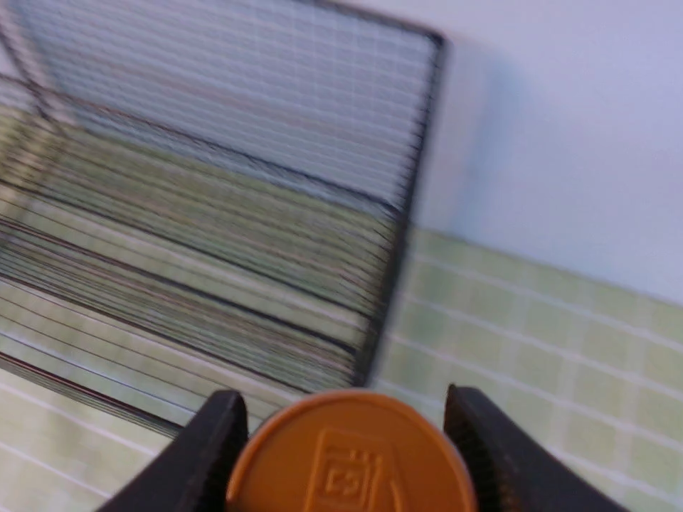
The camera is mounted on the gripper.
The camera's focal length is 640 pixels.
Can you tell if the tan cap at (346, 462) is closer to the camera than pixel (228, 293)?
Yes
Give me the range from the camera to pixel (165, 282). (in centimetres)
56.1
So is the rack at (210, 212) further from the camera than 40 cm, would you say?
Yes
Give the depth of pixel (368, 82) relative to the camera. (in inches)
17.4
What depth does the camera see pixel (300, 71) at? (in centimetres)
45.4
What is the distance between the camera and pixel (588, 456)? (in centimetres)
51.0
